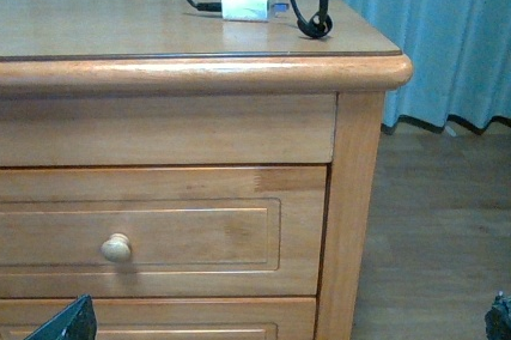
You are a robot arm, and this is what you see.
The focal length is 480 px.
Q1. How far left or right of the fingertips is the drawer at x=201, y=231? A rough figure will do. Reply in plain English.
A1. The sideways correction needed to align the end effector with the drawer at x=201, y=231 is 5 centimetres left.

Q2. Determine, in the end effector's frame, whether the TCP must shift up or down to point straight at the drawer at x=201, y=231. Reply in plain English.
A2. In the gripper's frame, pointing straight at the drawer at x=201, y=231 requires the gripper to move down.

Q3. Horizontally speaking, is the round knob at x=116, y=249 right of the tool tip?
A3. No.

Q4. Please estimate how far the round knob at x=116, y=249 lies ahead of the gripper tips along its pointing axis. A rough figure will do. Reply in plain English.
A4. The axial distance from the jaws to the round knob at x=116, y=249 is 27 centimetres.

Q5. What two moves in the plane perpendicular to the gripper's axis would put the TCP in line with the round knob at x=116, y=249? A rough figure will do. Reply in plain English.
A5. The in-plane displacement from the gripper axis to the round knob at x=116, y=249 amounts to 12 centimetres left and 18 centimetres down.

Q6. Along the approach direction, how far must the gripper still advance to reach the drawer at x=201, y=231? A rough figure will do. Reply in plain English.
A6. To be level with the drawer at x=201, y=231, the gripper must still advance 29 centimetres.

